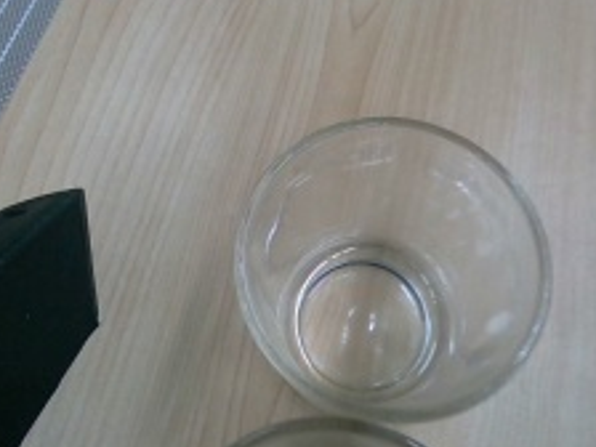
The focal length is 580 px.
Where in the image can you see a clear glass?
(392, 267)

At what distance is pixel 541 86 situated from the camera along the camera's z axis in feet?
0.818

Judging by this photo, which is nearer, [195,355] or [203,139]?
[195,355]

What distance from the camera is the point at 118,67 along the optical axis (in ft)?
0.839

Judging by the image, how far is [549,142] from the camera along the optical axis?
0.786ft

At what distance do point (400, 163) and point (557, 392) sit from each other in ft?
0.347

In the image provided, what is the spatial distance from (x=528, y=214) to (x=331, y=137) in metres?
0.053

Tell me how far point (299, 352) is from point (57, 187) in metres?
0.119

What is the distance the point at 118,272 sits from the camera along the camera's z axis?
0.729ft

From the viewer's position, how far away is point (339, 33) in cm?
26.1

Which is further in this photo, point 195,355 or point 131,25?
point 131,25

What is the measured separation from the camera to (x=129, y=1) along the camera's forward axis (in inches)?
10.61

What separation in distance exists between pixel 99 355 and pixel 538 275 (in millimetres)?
153

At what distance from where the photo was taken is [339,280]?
217 mm

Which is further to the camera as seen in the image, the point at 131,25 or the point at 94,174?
the point at 131,25

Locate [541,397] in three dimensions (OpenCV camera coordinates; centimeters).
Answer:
(8.6, 6.1, 20.4)

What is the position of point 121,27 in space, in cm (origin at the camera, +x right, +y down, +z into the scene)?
(-8.2, -9.1, 26.3)

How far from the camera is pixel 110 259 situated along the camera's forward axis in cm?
22.4
